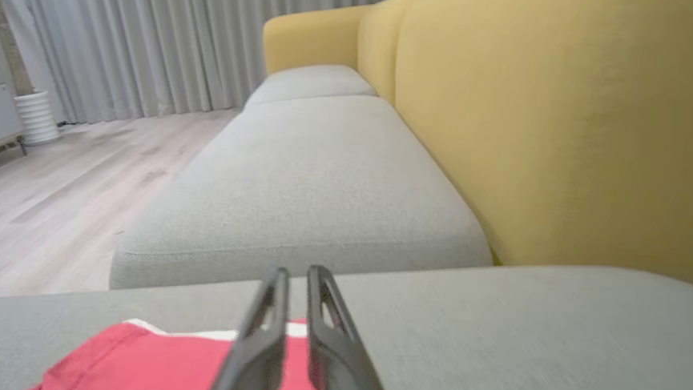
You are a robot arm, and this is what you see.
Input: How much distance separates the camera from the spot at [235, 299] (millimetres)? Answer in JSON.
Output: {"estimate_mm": 349}
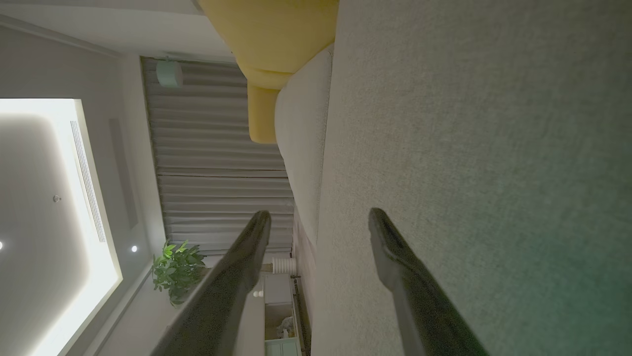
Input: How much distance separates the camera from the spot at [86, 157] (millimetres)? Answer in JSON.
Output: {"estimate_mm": 2474}
